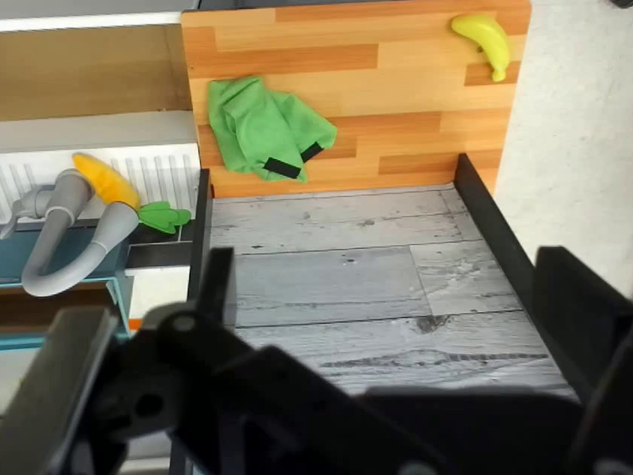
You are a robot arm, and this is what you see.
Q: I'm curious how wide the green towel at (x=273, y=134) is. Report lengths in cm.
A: 14.5 cm
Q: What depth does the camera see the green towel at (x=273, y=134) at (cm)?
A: 63.6 cm
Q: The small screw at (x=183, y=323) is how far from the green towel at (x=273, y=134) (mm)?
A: 535 mm
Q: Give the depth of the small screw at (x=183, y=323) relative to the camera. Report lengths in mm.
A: 112 mm
